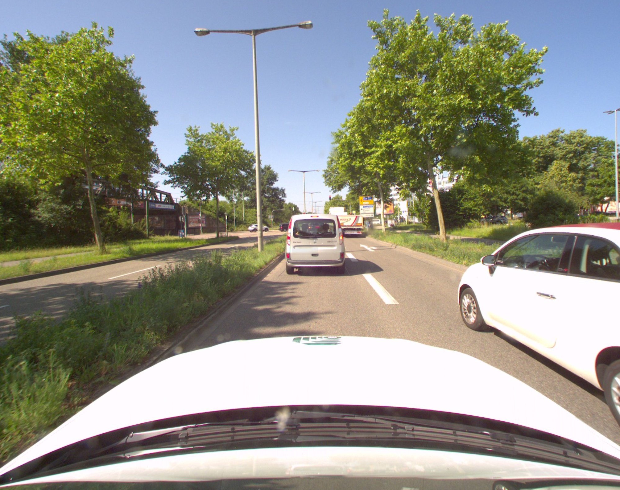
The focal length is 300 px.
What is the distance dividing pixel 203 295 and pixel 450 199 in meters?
32.0

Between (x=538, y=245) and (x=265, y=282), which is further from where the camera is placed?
(x=265, y=282)

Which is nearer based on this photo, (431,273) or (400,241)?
(431,273)

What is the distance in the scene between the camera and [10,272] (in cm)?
1054

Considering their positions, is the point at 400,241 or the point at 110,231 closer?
the point at 400,241

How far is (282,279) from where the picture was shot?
8.21 meters

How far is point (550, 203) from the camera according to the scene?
1824 cm

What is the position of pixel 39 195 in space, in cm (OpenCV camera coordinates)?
(-2595, -470, 2867)

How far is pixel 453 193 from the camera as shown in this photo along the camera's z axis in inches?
1194

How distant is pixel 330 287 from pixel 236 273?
2.38 metres

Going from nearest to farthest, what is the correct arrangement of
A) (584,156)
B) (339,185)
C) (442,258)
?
(442,258) < (339,185) < (584,156)

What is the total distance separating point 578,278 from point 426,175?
1734 centimetres

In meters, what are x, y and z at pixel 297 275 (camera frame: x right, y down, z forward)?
(-0.37, 0.86, 8.70)

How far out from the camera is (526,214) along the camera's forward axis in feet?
64.5

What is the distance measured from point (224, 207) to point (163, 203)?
17.9 metres

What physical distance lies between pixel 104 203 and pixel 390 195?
34.9 metres

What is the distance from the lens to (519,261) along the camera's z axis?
10.8 feet

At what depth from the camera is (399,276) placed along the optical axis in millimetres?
8419

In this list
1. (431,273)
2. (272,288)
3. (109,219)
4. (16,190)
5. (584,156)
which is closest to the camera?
(272,288)

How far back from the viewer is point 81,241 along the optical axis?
27.3 meters

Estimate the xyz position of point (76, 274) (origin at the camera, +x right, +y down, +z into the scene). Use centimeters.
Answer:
(-828, 103, 1081)

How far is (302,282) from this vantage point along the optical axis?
781 cm

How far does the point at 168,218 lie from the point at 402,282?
63.6 m
